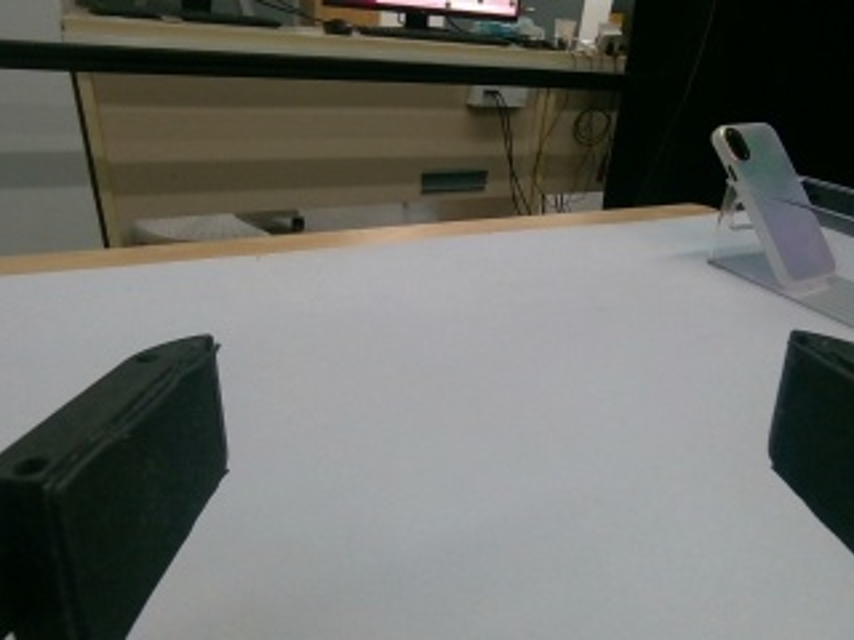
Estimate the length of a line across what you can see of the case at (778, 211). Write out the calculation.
True span: about 15.2 cm
Edges: (734, 123), (817, 287)
Apparent span = sqrt((817 - 734)^2 + (287 - 123)^2) = 184 px
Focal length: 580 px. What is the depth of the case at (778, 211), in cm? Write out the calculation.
Depth = focal length * true span / apparent span = 580 * 15.2 / 184 = 47.9 cm
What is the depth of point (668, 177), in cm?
141.1
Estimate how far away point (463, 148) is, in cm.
159.6
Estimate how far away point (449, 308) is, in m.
0.39
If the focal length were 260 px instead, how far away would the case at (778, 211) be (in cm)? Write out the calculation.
Depth = focal length * true span / apparent span = 260 * 15.2 / 184 = 21.5 cm
